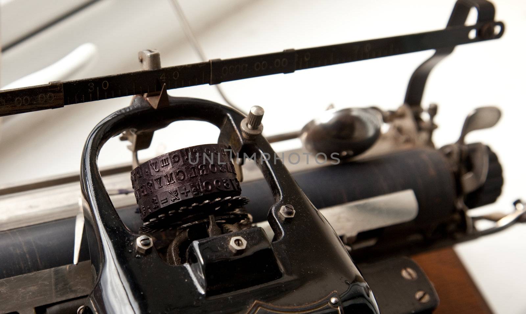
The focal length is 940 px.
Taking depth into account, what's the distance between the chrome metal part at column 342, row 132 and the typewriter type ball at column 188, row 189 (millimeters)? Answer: 111 millimeters
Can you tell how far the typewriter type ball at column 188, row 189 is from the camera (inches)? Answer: 12.5 inches
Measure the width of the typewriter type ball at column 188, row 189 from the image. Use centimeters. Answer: 3.5 centimeters
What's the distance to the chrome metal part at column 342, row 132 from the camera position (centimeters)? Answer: 40.8 centimeters
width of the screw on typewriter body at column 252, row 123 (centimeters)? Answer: 0.8 centimeters
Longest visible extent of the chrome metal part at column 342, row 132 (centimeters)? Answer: 3.5 centimeters
